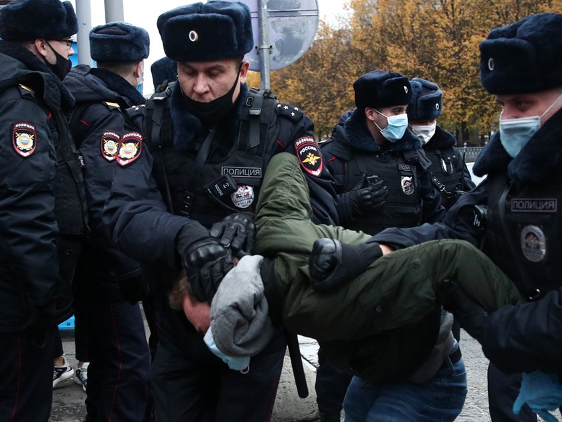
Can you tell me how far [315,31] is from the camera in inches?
226

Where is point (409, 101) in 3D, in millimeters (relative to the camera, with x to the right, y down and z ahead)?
(818, -700, 4791)

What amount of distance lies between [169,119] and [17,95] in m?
0.81

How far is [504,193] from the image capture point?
2.33m

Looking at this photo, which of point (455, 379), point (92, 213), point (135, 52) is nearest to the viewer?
point (455, 379)

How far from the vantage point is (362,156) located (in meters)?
4.73

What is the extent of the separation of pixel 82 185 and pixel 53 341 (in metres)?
0.75

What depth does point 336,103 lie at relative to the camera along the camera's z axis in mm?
39337

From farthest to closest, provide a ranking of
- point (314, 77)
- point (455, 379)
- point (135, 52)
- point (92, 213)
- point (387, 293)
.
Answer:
point (314, 77) > point (135, 52) > point (92, 213) > point (455, 379) > point (387, 293)

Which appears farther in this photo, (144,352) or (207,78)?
(144,352)

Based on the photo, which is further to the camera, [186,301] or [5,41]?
[5,41]

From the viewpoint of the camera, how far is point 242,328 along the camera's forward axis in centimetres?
220

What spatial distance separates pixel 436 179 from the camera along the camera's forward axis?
5087 mm

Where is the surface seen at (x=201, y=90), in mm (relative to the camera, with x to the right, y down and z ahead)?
(-300, -456, 2846)

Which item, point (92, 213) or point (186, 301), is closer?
point (186, 301)

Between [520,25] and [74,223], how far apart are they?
2.17 metres

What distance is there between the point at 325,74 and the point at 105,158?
123ft

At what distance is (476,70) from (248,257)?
2833 centimetres

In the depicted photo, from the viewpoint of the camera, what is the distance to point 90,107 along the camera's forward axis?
13.3 ft

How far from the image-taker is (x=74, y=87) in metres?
4.06

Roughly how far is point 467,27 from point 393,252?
29897 millimetres

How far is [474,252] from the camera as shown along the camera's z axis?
84.2 inches

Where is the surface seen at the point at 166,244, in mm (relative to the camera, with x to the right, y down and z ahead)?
(-375, 108, 2454)
